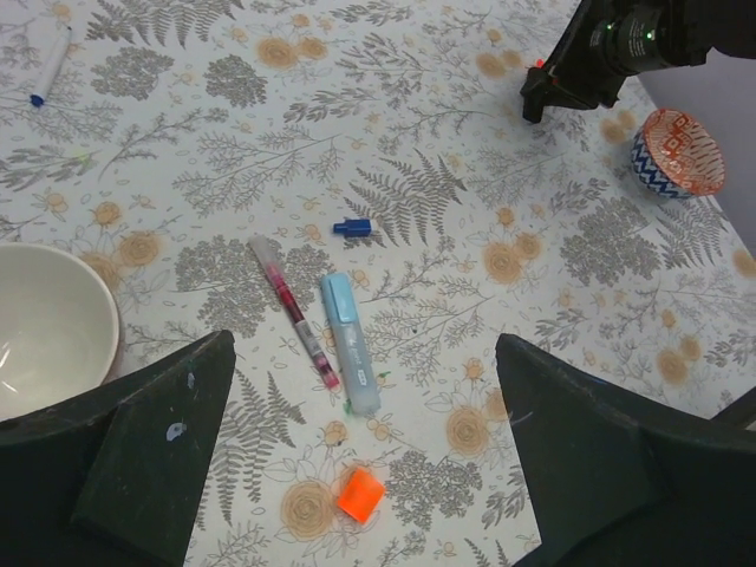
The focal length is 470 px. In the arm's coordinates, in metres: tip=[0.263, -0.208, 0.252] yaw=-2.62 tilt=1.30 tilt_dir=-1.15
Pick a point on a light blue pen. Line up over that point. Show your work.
Light blue pen: at (360, 384)
Where the gripper would land: (267, 423)
Gap right in the picture ≈ 0.068 m
Gap up in the picture ≈ 0.032 m
Picture right, in the arm's axes = (cos(yaw), sin(yaw)) = (cos(-2.62), sin(-2.62)) = (-0.867, -0.498)
Picture up, in the arm's axes = (-sin(yaw), cos(yaw)) = (0.498, -0.867)
Move = gap right * picture right + gap up * picture up = 0.068 * (-0.867, -0.498) + 0.032 * (0.498, -0.867) = (-0.043, -0.062) m
Target = tip + move = (0.263, -0.208) + (-0.043, -0.062) = (0.220, -0.270) m
Distance to move = sqrt((-0.043)^2 + (-0.062)^2) = 0.075 m
Already lined up (within 0.02 m)? 0.075 >= 0.02, so no
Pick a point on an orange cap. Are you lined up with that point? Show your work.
Orange cap: at (360, 496)
Where the gripper would land: (267, 423)
Gap right in the picture ≈ 0.071 m
Gap up in the picture ≈ -0.050 m
Picture right, in the arm's axes = (cos(yaw), sin(yaw)) = (cos(-2.62), sin(-2.62)) = (-0.867, -0.498)
Picture up, in the arm's axes = (-sin(yaw), cos(yaw)) = (0.498, -0.867)
Move = gap right * picture right + gap up * picture up = 0.071 * (-0.867, -0.498) + (-0.050) * (0.498, -0.867) = (-0.086, 0.008) m
Target = tip + move = (0.263, -0.208) + (-0.086, 0.008) = (0.177, -0.200) m
Distance to move = sqrt((-0.086)^2 + 0.008^2) = 0.086 m
Lined up (within 0.02 m)? 0.086 >= 0.02, so no
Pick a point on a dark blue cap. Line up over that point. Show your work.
Dark blue cap: at (352, 227)
Where the gripper would land: (267, 423)
Gap right in the picture ≈ 0.058 m
Gap up in the picture ≈ 0.171 m
Picture right, in the arm's axes = (cos(yaw), sin(yaw)) = (cos(-2.62), sin(-2.62)) = (-0.867, -0.498)
Picture up, in the arm's axes = (-sin(yaw), cos(yaw)) = (0.498, -0.867)
Move = gap right * picture right + gap up * picture up = 0.058 * (-0.867, -0.498) + 0.171 * (0.498, -0.867) = (0.035, -0.177) m
Target = tip + move = (0.263, -0.208) + (0.035, -0.177) = (0.298, -0.385) m
Distance to move = sqrt(0.035^2 + (-0.177)^2) = 0.180 m
Already lined up (within 0.02 m)? 0.180 >= 0.02, so no
